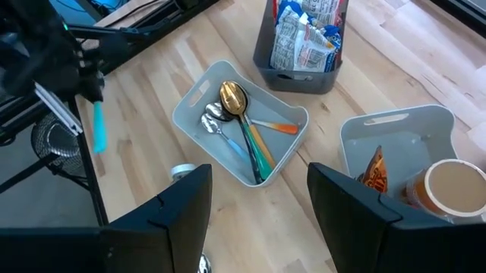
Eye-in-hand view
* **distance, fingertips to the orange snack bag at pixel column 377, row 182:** 27.4 centimetres
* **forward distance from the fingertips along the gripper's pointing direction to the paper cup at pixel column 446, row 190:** 12.1 centimetres
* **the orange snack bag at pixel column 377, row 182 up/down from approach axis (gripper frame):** 11.6 centimetres down
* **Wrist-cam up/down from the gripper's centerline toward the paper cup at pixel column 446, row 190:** Down
